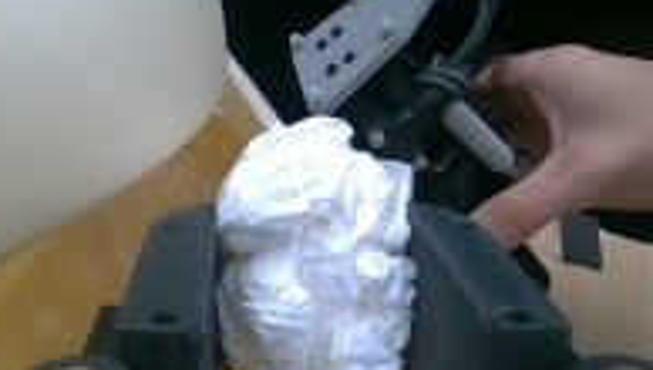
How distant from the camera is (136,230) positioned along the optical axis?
0.645 ft

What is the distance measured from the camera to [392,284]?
9.7 centimetres

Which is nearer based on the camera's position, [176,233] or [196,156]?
[176,233]

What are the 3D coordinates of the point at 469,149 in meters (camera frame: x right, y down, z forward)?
(0.051, -0.012, 0.276)

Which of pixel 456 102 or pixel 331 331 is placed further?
pixel 456 102

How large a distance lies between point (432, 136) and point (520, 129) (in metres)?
0.049

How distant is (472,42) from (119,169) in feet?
0.621

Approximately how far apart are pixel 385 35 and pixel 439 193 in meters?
0.061

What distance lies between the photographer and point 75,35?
0.299 ft

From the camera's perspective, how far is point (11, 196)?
8.6 centimetres

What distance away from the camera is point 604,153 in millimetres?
257

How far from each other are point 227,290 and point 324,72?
0.179 meters

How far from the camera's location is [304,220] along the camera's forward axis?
0.317ft

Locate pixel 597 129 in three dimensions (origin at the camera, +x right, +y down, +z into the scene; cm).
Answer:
(9.0, -1.8, 26.1)

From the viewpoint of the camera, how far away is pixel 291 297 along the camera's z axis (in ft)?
0.313

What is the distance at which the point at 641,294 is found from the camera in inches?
15.18

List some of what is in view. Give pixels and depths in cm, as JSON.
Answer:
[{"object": "crumpled white paper wad", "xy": [318, 257], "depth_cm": 9.7}]
